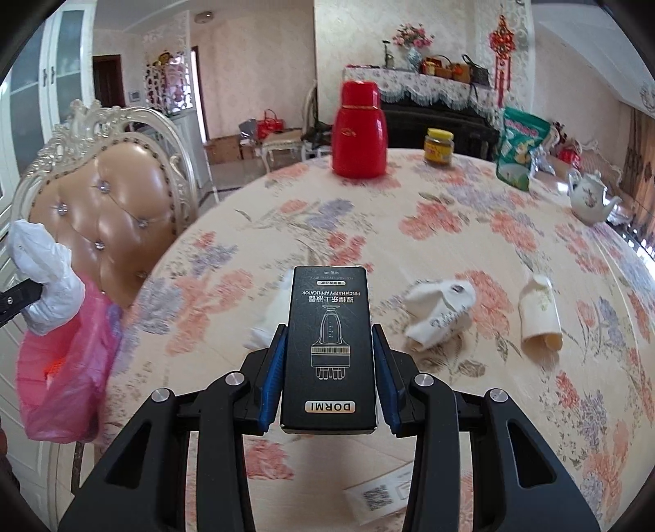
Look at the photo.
Depth ordering question: the spot at (x=451, y=108) in front of the spot at (x=188, y=417) relative to the camera?
A: No
B: Yes
Answer:
A: No
The spot at (x=479, y=121) or the spot at (x=443, y=138), farther from camera?
A: the spot at (x=479, y=121)
B: the spot at (x=443, y=138)
Answer:
A: the spot at (x=479, y=121)
What's the camera's distance to the spot at (x=245, y=103)?
A: 671.6 cm
B: 312.7 cm
C: 3098.0 cm
D: 1442.4 cm
Answer:
B: 312.7 cm
At what distance from the camera does the spot at (x=207, y=366) appear?
A: 12.3 cm
B: 21.6 cm
C: 38.1 cm
Answer:
B: 21.6 cm
What depth would a depth sensor at the camera report for the spot at (x=338, y=437)?
A: 32.2 cm
B: 16.9 cm
Answer:
B: 16.9 cm
need distance the spot at (x=245, y=103) to the spot at (x=188, y=417)
A: 862.9 cm
B: 3581.7 cm
C: 423.5 cm
D: 1758.0 cm
Answer:
C: 423.5 cm
